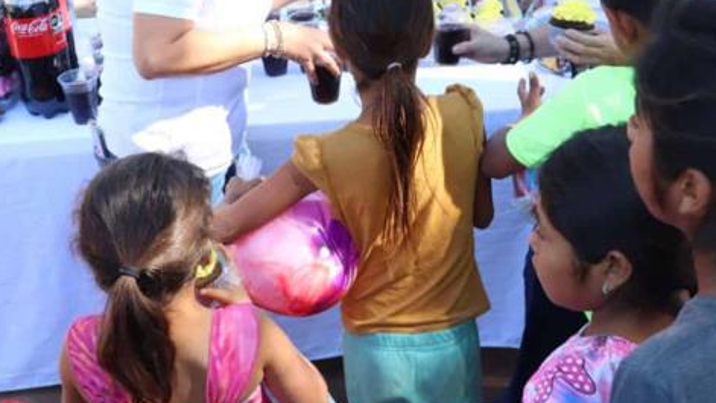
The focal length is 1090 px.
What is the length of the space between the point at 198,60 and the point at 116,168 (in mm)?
668

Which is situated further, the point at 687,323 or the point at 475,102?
the point at 475,102

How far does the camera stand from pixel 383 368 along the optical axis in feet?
7.35

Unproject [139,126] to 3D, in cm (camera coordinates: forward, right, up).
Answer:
(262, -51, 18)

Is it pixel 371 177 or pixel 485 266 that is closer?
pixel 371 177

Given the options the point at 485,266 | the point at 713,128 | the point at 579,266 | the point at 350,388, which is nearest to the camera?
the point at 713,128

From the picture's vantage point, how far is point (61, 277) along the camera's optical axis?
3.21 meters

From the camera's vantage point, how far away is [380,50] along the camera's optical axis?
2018 millimetres

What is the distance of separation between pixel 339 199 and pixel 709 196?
1.00m

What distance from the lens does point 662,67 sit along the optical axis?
1.22m

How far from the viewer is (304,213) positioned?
2180mm

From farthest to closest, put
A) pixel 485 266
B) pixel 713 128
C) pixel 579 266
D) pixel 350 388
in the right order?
pixel 485 266
pixel 350 388
pixel 579 266
pixel 713 128

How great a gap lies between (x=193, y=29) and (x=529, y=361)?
1026mm

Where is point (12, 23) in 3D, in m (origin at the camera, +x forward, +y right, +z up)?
(2.92, -0.90, 0.47)

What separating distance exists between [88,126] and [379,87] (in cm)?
126

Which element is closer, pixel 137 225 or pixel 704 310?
pixel 704 310

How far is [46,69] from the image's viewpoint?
3.03 metres

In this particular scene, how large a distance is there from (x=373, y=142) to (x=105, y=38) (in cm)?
85

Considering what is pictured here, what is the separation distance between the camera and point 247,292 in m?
2.22

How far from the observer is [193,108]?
2.62 meters

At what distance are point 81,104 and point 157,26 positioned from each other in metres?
0.73

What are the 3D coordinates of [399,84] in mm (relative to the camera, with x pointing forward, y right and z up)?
(2021, 77, 219)

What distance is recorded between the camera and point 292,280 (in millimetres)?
2163
